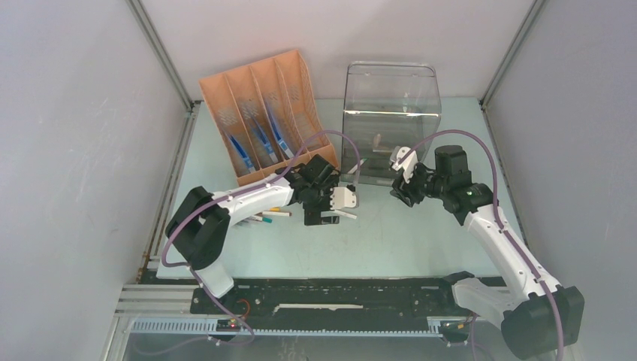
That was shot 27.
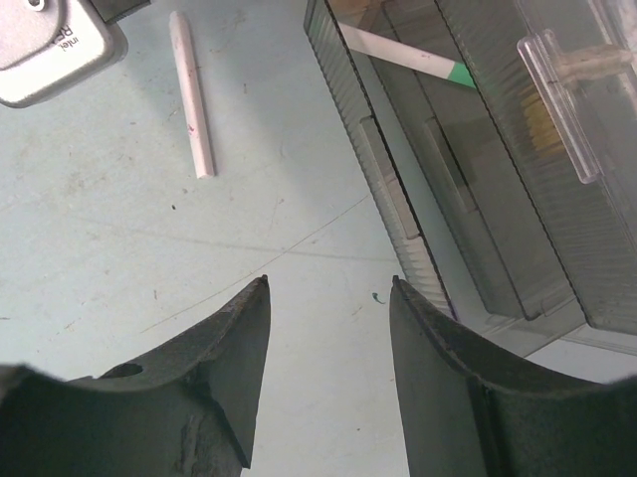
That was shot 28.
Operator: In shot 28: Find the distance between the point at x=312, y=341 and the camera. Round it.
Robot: Approximately 12 inches
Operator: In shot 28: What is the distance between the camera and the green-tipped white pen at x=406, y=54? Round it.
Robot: Approximately 11 inches
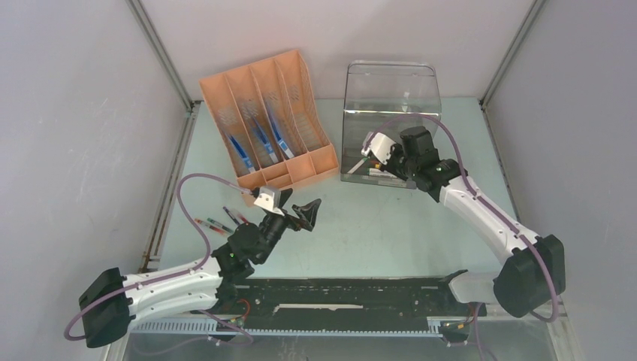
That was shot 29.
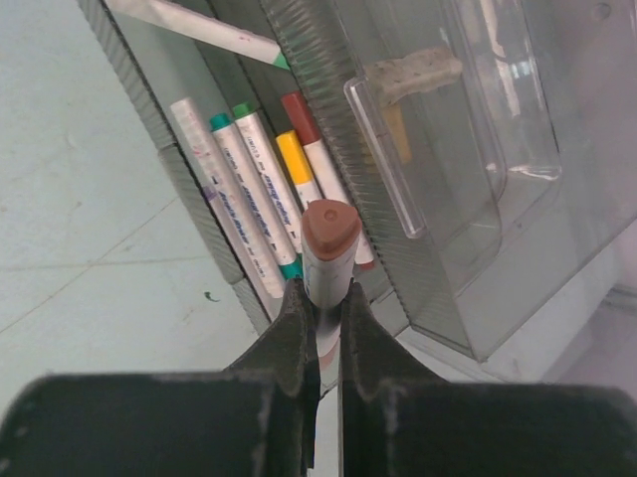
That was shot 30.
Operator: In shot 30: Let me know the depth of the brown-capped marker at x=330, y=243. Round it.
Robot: Approximately 3 inches
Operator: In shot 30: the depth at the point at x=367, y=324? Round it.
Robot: Approximately 4 inches
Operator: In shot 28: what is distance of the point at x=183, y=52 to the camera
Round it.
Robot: Approximately 12 inches
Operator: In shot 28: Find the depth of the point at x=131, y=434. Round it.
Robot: Approximately 2 inches
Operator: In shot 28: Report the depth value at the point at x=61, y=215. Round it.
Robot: Approximately 12 inches
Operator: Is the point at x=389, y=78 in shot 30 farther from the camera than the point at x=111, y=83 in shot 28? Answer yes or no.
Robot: No
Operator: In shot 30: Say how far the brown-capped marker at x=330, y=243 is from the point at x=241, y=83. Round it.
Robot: Approximately 8 inches
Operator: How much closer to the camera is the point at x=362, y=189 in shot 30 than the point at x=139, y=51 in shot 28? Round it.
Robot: 4 inches
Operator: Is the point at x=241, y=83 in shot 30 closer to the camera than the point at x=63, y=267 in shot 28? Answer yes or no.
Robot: Yes
